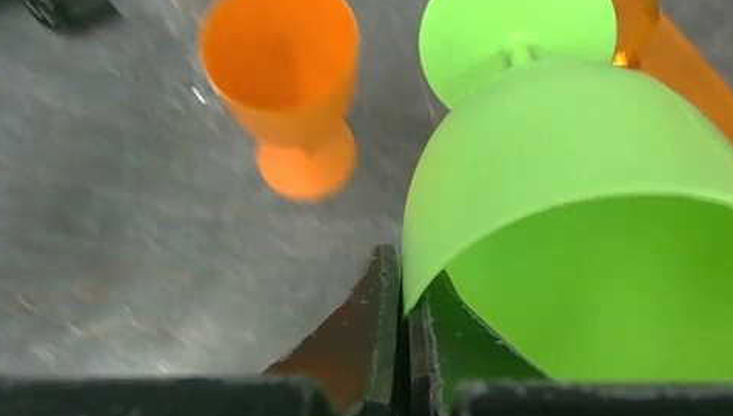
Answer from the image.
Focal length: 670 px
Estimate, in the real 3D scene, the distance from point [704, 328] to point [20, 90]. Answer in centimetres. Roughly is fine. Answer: I'd say 52 cm.
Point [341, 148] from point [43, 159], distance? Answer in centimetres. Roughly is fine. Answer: My estimate is 22 cm.
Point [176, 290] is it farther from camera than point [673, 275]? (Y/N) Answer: Y
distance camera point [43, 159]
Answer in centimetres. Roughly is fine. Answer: Somewhere near 51 cm.
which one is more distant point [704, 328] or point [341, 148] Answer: Point [341, 148] is the farther one.
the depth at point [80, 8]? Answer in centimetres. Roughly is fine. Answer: Estimated at 52 cm.
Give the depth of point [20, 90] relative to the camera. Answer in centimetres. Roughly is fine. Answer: It's 52 cm away.
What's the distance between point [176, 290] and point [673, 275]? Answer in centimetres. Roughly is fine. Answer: I get 39 cm.
